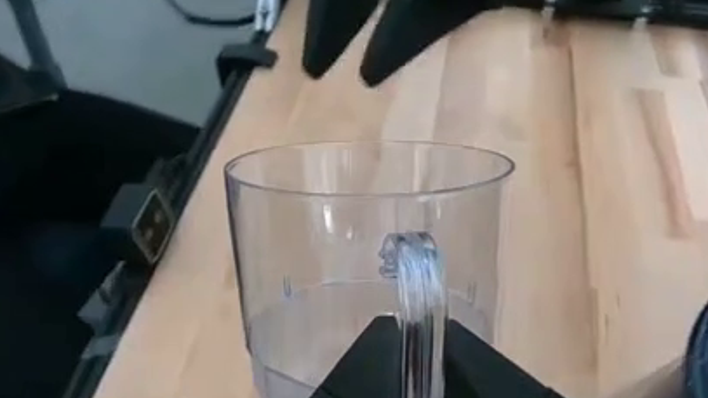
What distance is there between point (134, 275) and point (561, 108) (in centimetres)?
42.6

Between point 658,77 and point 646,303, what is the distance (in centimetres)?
30.2

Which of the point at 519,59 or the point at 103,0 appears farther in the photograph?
the point at 103,0

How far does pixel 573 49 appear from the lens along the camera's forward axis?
2.093ft

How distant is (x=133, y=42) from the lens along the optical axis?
1.840 metres

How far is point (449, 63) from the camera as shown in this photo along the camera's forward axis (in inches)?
24.25

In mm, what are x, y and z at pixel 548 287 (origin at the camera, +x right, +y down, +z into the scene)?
(150, 68, 425)

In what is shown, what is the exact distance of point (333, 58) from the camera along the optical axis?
277mm

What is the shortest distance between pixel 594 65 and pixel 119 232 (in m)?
0.509

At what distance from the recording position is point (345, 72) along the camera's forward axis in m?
0.605

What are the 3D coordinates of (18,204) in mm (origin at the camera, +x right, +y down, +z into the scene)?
(-433, 8, 742)

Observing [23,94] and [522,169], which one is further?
[23,94]

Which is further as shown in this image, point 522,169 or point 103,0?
point 103,0

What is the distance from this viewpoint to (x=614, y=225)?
46.6cm

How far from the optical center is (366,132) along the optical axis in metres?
0.541

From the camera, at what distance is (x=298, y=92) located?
22.91 inches

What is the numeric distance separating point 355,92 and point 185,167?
0.613 ft

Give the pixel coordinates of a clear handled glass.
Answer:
[369, 266]
